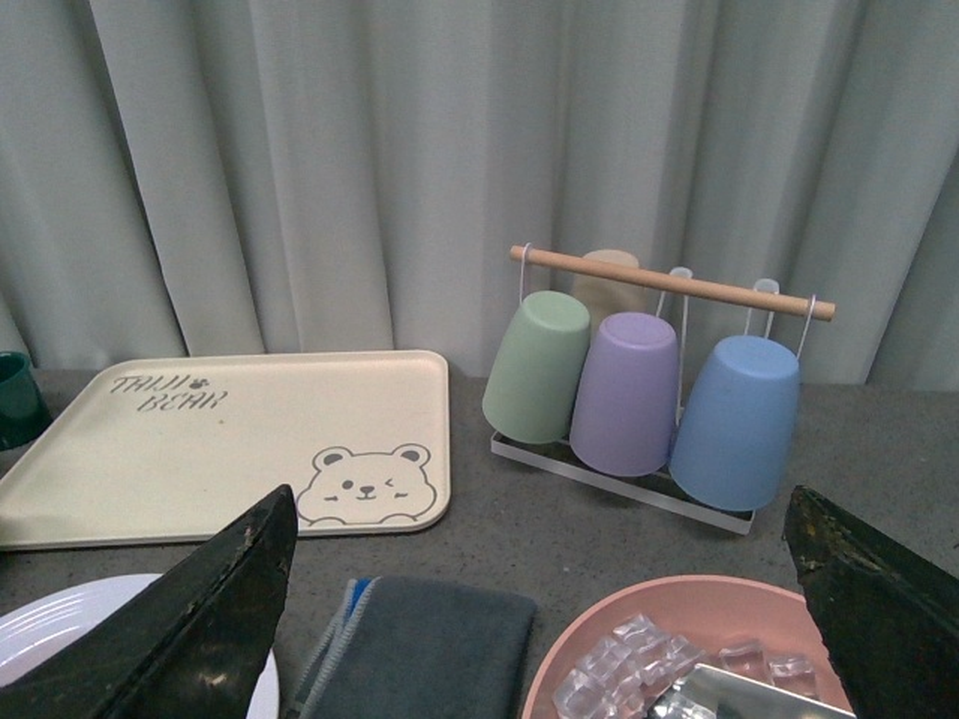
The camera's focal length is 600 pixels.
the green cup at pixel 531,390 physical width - 6.5 centimeters
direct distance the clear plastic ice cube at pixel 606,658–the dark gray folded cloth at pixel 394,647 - 13.8 centimeters
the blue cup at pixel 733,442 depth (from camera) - 39.3 centimeters
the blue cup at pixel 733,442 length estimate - 12.2 centimeters
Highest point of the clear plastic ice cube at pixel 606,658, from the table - 8.0 centimeters
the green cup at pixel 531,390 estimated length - 12.1 centimeters
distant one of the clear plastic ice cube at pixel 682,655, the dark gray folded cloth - The dark gray folded cloth
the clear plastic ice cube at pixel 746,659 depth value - 30.7 centimeters
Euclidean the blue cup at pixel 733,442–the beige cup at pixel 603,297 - 18.1 centimeters
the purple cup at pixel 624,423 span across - 6.8 centimeters
